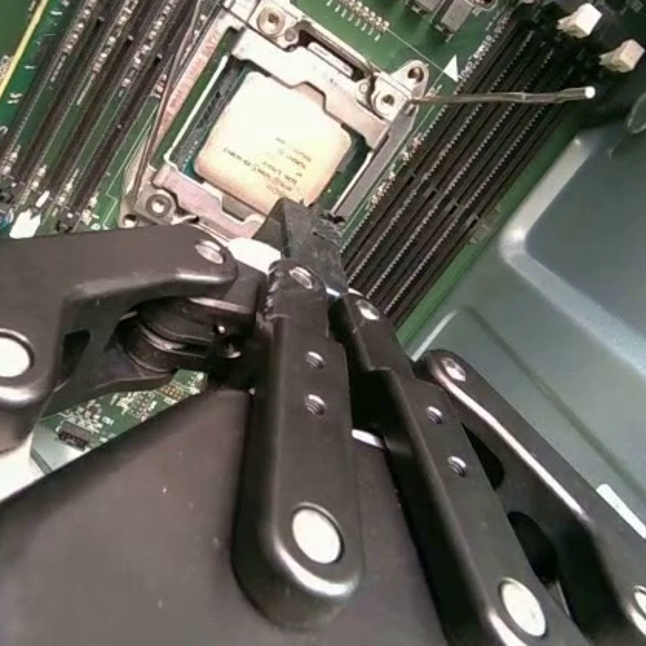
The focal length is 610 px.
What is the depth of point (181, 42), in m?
0.193
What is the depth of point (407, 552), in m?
0.075
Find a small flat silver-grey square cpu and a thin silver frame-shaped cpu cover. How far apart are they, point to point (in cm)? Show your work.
Small flat silver-grey square cpu: at (270, 154), depth: about 20.3 cm
Thin silver frame-shaped cpu cover: at (253, 22), depth: about 18.9 cm
Difference across the image: about 3.9 cm
Depth difference = 20.3 - 18.9 = 1.4 cm
Straight-line distance = sqrt(difference across the image^2 + depth difference^2) = sqrt(3.9^2 + 1.4^2) = 4.1 cm
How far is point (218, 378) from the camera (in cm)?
11.7
